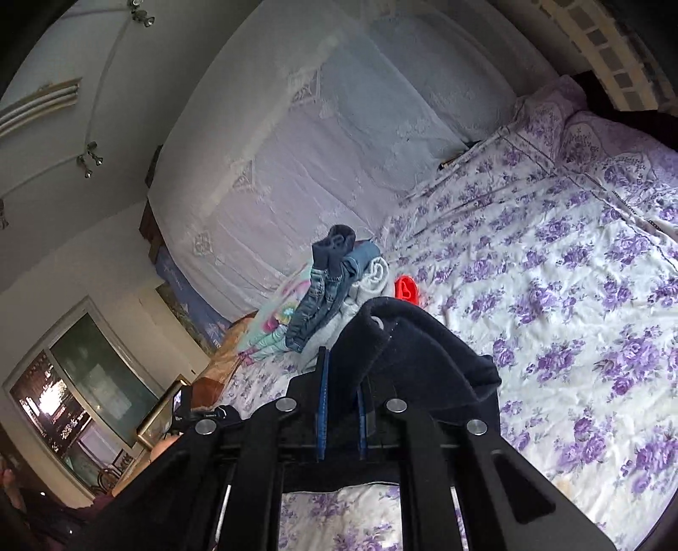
**Question:** Okay, the spot at x=416, y=437 versus the spot at x=129, y=240: which one's closer to the camera?
**Answer:** The spot at x=416, y=437.

**Question:** Please compare the spot at x=304, y=75 and the spot at x=426, y=444 and say which is nearer to the camera.
**Answer:** The spot at x=426, y=444.

**Question:** The spot at x=290, y=76 — depth?
**Answer:** ~67.8 centimeters.

**Question:** Tell me the distance between the spot at x=386, y=502 and the spot at x=290, y=76.
**Answer:** ~109.1 centimeters.

**Question:** Give the range difference of the spot at x=295, y=241 relative to the spot at x=386, y=502.
**Answer:** ~86.8 centimeters.

**Question:** Could you work out the distance between the spot at x=416, y=437 and the spot at x=304, y=75?
**Answer:** ~98.4 centimeters.

